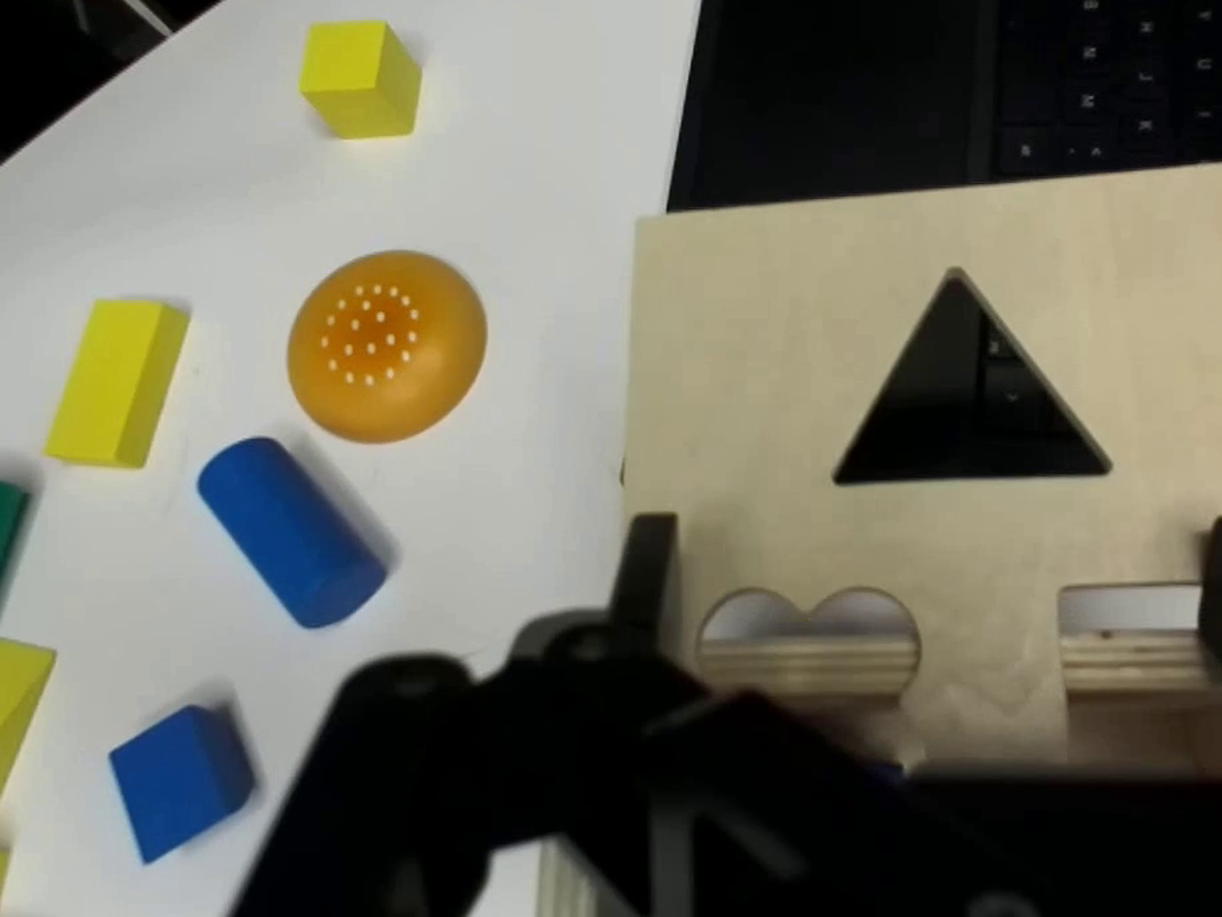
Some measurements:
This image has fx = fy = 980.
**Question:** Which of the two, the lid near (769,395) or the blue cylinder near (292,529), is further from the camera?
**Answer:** the blue cylinder

